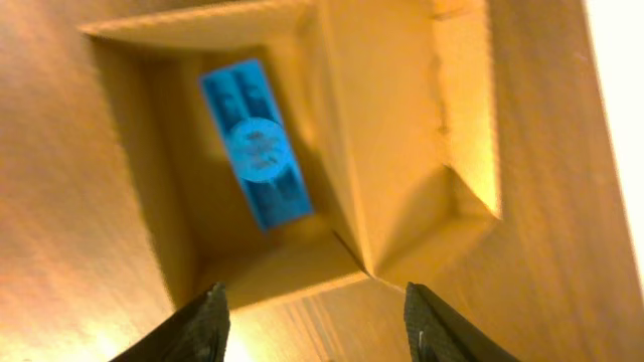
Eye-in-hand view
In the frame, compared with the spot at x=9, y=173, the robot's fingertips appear lower.
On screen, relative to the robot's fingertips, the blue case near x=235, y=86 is higher.
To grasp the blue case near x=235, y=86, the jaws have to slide left.
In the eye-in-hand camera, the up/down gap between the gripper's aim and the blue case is 0.028 meters up.
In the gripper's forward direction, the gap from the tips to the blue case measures 0.211 meters.
